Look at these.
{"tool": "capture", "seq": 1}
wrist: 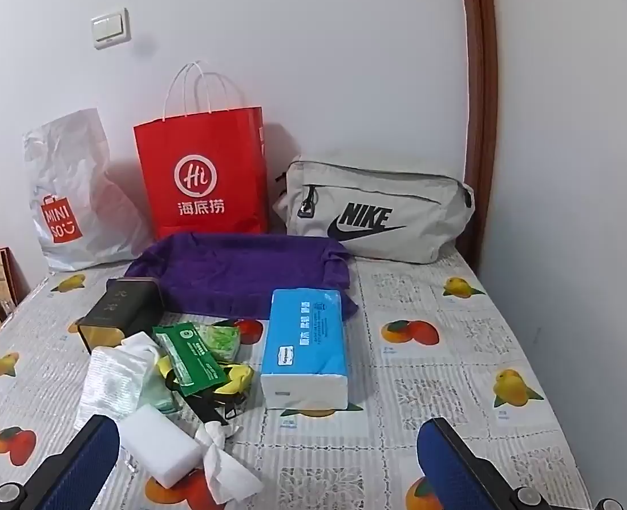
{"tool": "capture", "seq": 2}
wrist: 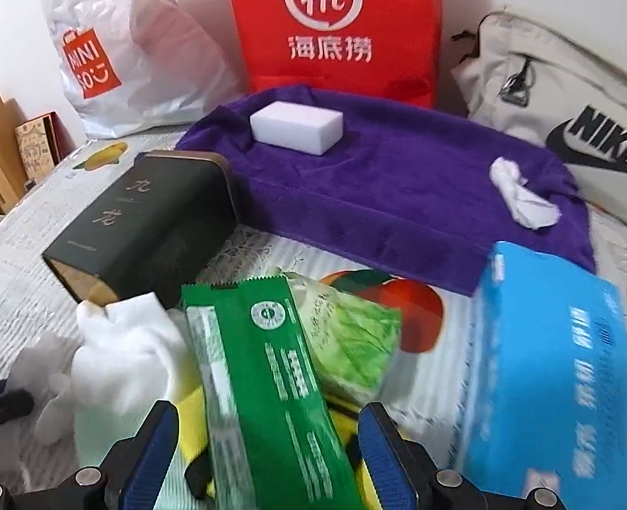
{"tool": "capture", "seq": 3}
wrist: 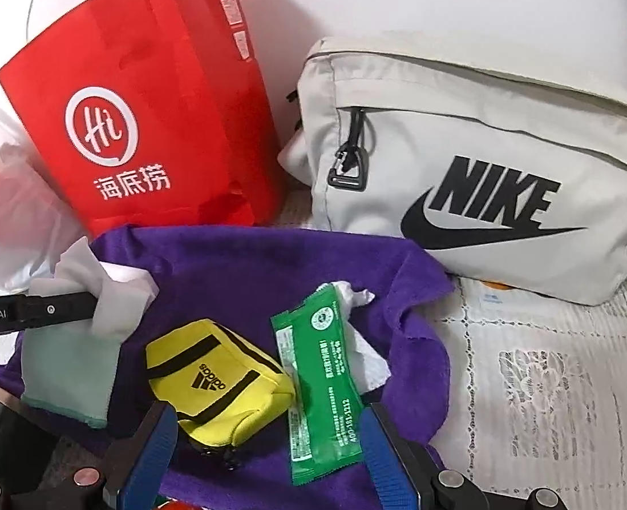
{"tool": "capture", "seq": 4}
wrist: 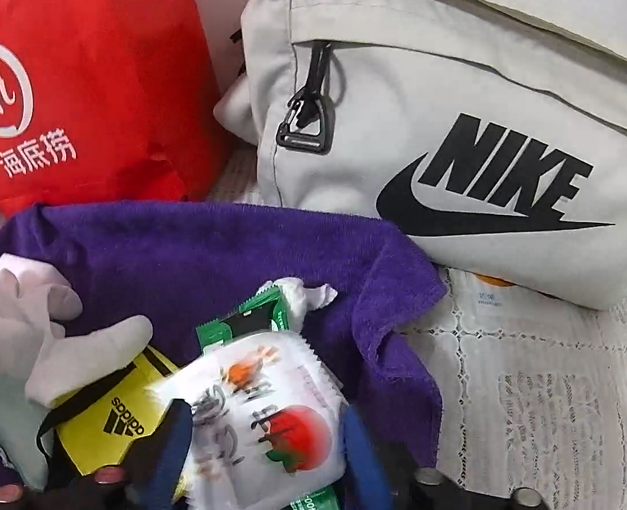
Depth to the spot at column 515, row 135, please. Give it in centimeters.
15.0cm.
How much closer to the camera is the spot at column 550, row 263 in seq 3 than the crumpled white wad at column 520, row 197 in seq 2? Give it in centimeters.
4.1cm.
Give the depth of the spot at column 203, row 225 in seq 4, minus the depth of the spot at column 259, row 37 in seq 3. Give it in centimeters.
-10.5cm.
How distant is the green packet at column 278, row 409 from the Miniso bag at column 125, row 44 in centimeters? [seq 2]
40.2cm.
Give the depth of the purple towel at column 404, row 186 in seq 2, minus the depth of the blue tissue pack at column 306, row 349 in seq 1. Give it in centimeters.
-6.1cm.
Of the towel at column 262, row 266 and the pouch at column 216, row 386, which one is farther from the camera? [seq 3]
The towel.
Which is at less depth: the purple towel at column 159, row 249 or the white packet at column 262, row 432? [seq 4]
The white packet.
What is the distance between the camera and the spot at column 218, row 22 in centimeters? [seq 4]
24.9cm.
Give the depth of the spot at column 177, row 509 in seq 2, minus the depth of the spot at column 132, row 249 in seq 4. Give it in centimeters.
-11.8cm.
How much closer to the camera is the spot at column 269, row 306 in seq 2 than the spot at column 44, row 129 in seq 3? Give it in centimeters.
9.6cm.
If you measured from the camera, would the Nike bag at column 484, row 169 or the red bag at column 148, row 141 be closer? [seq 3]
The Nike bag.
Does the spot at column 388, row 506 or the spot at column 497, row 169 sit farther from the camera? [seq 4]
The spot at column 497, row 169.
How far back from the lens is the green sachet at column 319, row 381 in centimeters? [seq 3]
20.6cm.
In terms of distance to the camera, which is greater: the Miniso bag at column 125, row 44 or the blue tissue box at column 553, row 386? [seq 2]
The Miniso bag.
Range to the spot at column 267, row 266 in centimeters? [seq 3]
30.3cm.
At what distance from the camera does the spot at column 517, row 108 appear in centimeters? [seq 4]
14.5cm.
